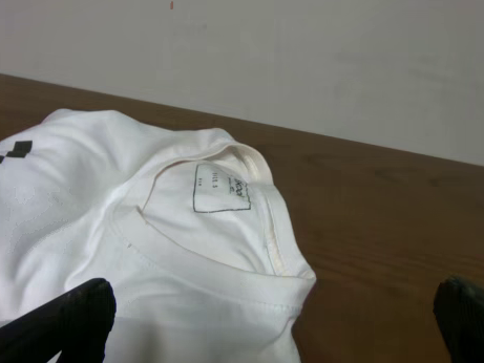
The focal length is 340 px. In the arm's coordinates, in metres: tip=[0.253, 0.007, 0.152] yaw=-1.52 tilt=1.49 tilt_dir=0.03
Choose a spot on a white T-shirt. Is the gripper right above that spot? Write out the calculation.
White T-shirt: pixel (128, 201)
Going straight down, the gripper lands: below the image
Gap right in the image ≈ -0.087 m
Gap up in the image ≈ 0.127 m
Image right, in the arm's axes = (cos(yaw), sin(yaw)) = (cos(-1.52), sin(-1.52)) = (0.051, -0.999)
Image up, in the arm's axes = (-sin(yaw), cos(yaw)) = (0.999, 0.051)
Move = gap right × image right + gap up × image up = -0.087 × (0.051, -0.999) + 0.127 × (0.999, 0.051) = (0.122, 0.093) m
New position = tip + move = (0.253, 0.007) + (0.122, 0.093) = (0.375, 0.100) m
Distance to move = √(0.122² + 0.093²) = 0.153 m
Lined up (within 0.02 m)? 0.153 ≥ 0.02, so no
